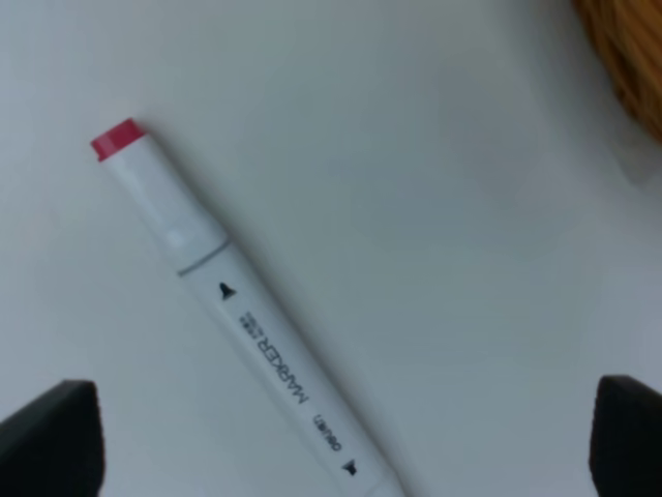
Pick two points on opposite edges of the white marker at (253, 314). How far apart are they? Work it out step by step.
Real span: about 1.4 cm
Opposite edges: (229, 332), (273, 300)
Span in pixels = sqrt((273 - 229)^2 + (332 - 300)^2) = 54 px
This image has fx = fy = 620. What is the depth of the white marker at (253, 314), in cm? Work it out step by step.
Distance = focal length * real span / span in pixels = 620 * 1.4 / 54 = 16.1 cm
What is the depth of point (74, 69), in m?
0.151
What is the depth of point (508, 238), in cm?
18.9
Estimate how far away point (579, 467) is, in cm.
21.4
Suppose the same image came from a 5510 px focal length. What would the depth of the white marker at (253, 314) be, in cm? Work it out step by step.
Distance = focal length * real span / span in pixels = 5510 * 1.4 / 54 = 142.9 cm
